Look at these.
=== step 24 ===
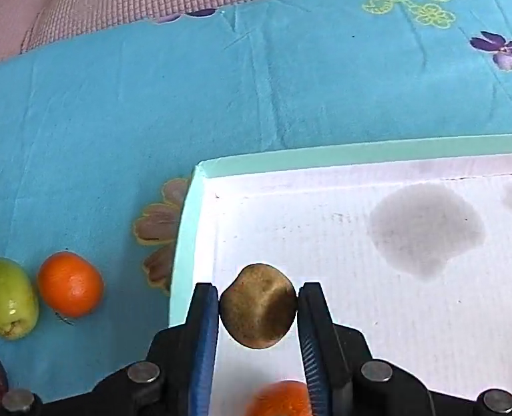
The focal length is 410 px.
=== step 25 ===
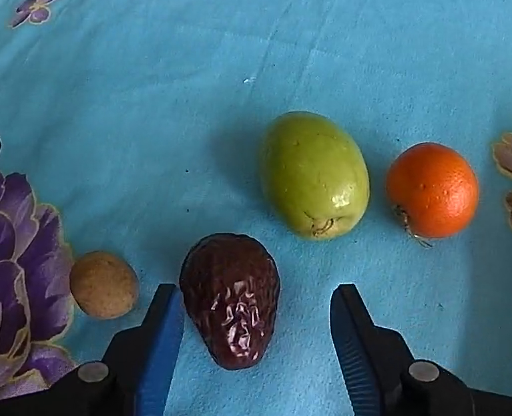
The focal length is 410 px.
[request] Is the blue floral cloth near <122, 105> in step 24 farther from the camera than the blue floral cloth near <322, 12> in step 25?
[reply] Yes
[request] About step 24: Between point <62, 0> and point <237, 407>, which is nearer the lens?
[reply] point <237, 407>
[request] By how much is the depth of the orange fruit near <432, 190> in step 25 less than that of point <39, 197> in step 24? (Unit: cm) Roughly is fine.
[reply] 12
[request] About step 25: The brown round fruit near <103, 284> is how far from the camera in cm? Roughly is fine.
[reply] 14
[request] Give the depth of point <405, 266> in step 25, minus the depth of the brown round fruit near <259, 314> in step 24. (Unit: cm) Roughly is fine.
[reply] 3
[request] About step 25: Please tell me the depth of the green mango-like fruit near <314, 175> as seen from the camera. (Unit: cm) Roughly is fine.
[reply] 14
